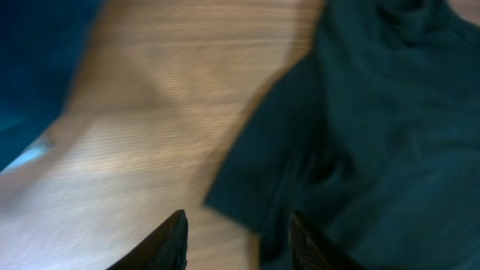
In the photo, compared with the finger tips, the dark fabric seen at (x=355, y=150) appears higher.
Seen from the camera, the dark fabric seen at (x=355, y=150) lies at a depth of 11 inches.
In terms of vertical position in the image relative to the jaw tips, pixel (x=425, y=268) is further down.
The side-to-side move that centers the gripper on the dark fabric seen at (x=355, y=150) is 5 inches to the right.
